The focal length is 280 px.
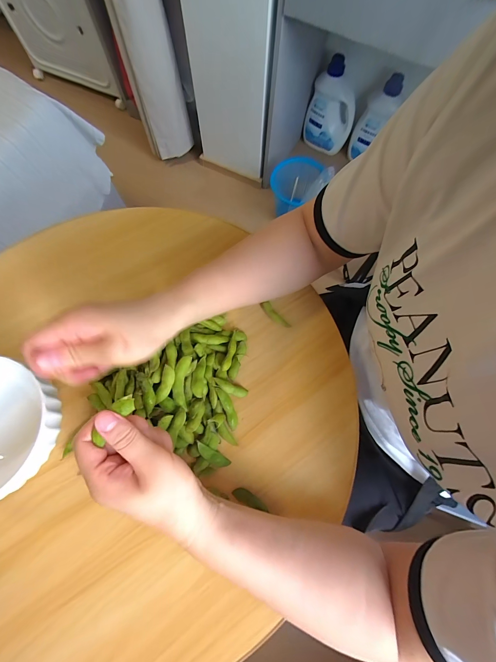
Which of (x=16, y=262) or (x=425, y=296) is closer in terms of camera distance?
(x=425, y=296)

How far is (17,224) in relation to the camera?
776 millimetres

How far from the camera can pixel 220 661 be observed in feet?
0.93

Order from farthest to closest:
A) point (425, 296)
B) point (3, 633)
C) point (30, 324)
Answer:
point (30, 324) → point (3, 633) → point (425, 296)

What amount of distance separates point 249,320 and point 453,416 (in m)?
0.25

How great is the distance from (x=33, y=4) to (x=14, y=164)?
1366 mm

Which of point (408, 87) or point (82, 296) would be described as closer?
point (82, 296)

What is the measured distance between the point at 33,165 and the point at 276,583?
42.07 inches

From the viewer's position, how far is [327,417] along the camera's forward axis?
35.8 centimetres

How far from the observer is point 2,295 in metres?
0.39

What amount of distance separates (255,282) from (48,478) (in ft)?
1.10

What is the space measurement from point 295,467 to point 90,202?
1013 millimetres

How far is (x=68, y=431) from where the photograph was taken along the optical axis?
0.35 metres

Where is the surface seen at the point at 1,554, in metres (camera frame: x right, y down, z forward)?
(-0.270, 0.245, 0.310)

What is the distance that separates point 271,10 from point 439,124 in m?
0.86

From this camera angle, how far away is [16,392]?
1.101ft

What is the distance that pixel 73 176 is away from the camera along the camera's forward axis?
0.87 m

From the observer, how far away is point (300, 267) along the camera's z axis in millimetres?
351

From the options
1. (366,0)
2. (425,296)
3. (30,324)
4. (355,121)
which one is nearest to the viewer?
(425,296)

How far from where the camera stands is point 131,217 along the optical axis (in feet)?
1.46

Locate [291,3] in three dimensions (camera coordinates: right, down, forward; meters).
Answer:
(0.105, -0.788, 0.681)

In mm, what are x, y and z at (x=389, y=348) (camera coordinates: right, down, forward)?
(145, 18, 291)

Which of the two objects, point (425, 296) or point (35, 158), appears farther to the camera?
point (35, 158)
